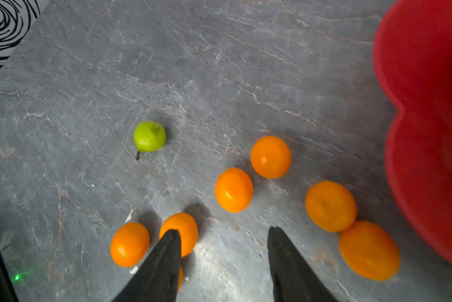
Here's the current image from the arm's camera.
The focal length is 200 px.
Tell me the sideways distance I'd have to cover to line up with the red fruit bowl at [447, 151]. right: 6.4 inches
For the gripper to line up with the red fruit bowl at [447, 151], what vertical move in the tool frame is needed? up: 0.4 inches
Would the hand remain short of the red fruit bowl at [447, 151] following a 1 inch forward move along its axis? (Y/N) Y
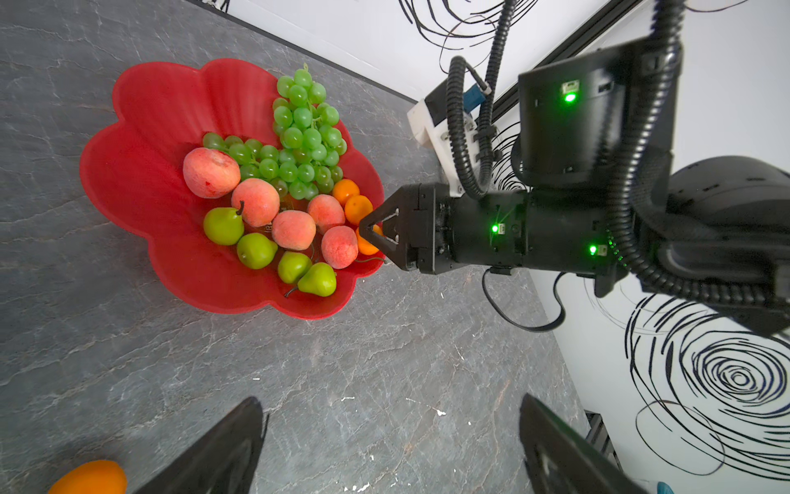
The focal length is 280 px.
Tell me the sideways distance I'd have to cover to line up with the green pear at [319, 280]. left: 2.6 inches
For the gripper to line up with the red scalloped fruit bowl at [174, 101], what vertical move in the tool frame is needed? up: 3.4 inches
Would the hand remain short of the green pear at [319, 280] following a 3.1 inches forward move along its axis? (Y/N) Y
